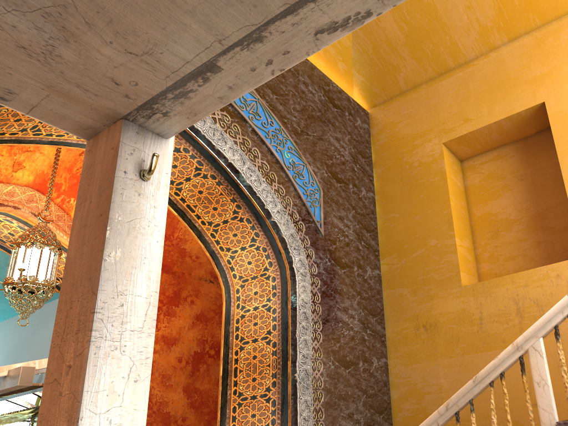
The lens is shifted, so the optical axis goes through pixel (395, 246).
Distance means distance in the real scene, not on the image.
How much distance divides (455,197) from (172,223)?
184 inches

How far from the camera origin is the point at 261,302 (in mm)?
5702

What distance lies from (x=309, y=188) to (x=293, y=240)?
101 centimetres

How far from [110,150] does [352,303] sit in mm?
4935

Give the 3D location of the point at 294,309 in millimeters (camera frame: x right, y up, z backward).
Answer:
(-1190, -724, -5482)

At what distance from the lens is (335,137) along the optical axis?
7291 mm

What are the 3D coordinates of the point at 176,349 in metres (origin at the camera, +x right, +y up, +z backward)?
(-3.53, -1.65, -7.59)

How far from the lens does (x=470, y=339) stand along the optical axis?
6374 mm

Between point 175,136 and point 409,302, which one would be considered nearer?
point 175,136

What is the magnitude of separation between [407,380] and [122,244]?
5.50 meters

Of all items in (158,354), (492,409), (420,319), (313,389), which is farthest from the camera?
(158,354)

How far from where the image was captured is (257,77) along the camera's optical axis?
165cm

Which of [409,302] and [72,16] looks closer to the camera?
[72,16]

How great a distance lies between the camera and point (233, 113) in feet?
17.9

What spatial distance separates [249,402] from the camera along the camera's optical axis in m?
5.37

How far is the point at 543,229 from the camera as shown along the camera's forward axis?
7010 millimetres

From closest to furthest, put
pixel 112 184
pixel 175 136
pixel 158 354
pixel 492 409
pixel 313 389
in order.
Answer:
1. pixel 112 184
2. pixel 492 409
3. pixel 175 136
4. pixel 313 389
5. pixel 158 354

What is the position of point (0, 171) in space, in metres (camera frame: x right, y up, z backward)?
(-4.98, 0.94, -5.90)

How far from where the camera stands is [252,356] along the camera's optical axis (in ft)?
18.2

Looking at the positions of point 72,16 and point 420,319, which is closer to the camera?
point 72,16

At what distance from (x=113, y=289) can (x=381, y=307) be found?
5695mm

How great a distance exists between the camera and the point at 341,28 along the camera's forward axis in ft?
4.88

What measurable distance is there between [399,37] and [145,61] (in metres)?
6.36
